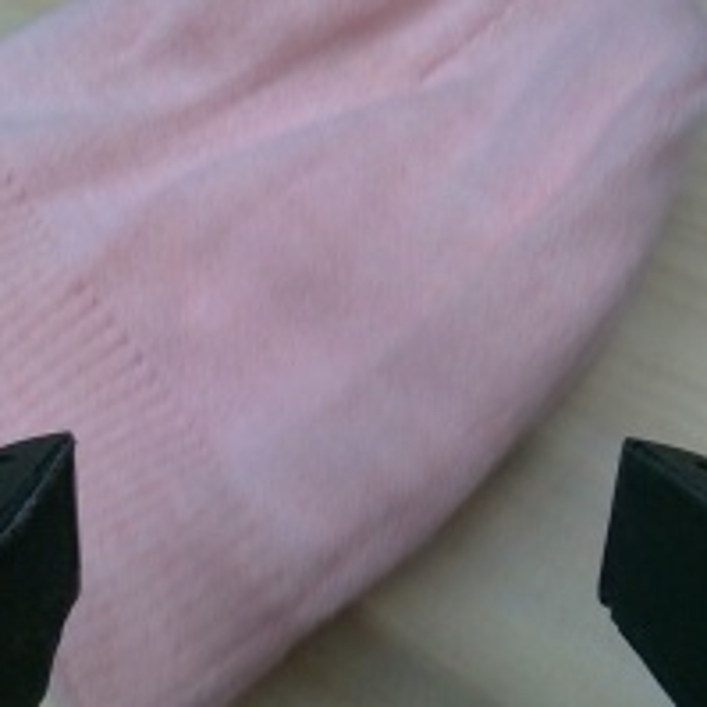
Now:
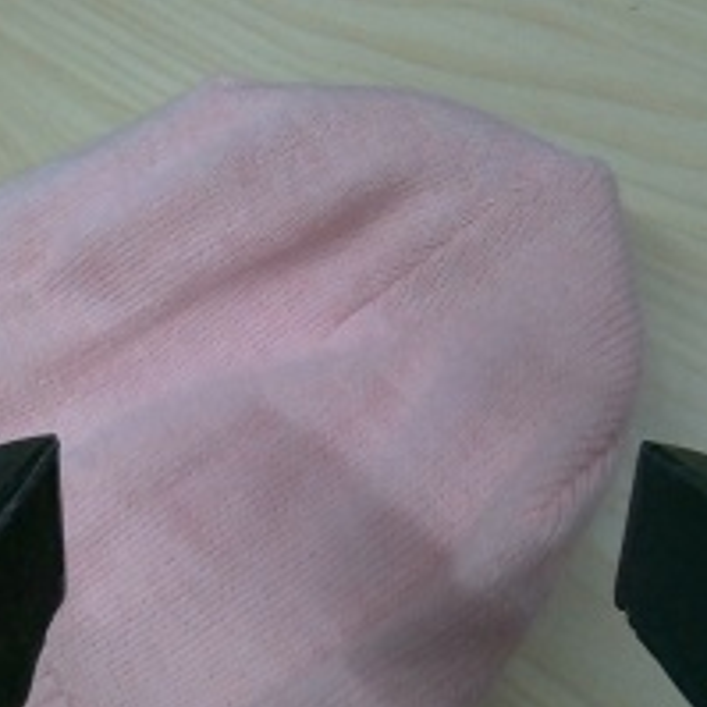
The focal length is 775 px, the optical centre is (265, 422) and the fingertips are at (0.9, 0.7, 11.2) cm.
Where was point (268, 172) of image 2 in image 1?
out of view
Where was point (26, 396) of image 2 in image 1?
[125, 147]
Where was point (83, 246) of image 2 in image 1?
[188, 13]
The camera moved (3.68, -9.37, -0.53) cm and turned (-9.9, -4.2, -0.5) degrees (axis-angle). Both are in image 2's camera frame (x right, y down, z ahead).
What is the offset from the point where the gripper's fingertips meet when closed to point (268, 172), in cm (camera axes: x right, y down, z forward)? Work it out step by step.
Same point in image 1: out of view, so can't triangulate
Depth by eye ≈ 17.0 cm
Right of the camera = (x - centre x) · depth / focal length = (268 - 265) · 17.0 / 775 = 0.1 cm
Down from the camera = (y - centre y) · depth / focal length = (172 - 422) · 17.0 / 775 = -5.5 cm
From the fingertips = (right, down, depth) - fingertips = (0.1, -5.5, 17.0) - (0.9, 0.7, 11.2) = (-0.8, -6.2, 5.8) cm
Would closing now pinch that exact spot? no
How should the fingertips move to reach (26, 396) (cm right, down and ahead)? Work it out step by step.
Same point in image 1: (125, 147)
Lens distortion: small
Corrected for the turn = (125, 147) rotated by (9.9, 4.2, 0.5) degrees = (177, -12)
Shift in y = -12 - 396 = -408 px
Pixels from centre = -12 - 422 = -434 px
Depth = (focal length · move down - pixels from centre · move ahead) / shift = (775 · (-9.37) - (-434) · (-0.53)) / (-408) = (-7261.75 - 230.02) / (-408) = -7491.77 / (-408) = 18.4 cm
Right of the camera = (x - centre x) · depth / focal length = (26 - 265) · 18.4 / 775 = -5.7 cm
Down from the camera = (y - centre y) · depth / focal length = (396 - 422) · 18.4 / 775 = -0.6 cm
From the fingertips = (right, down, depth) - fingertips = (-5.7, -0.6, 18.4) - (0.9, 0.7, 11.2) = (-6.6, -1.3, 7.2) cm
Would closing now pinch that exact spot? no
